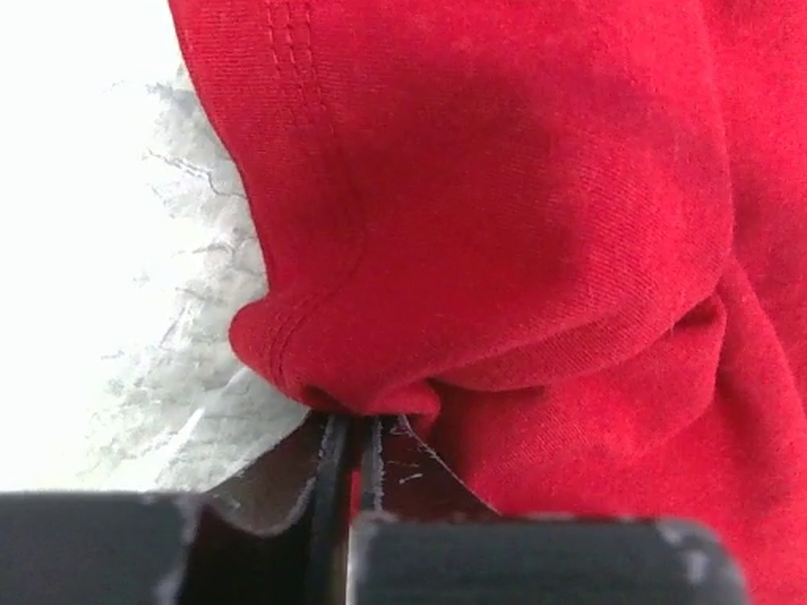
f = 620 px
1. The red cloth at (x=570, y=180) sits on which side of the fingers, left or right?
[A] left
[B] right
B
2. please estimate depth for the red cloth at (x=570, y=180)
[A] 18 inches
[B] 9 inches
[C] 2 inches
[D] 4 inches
D
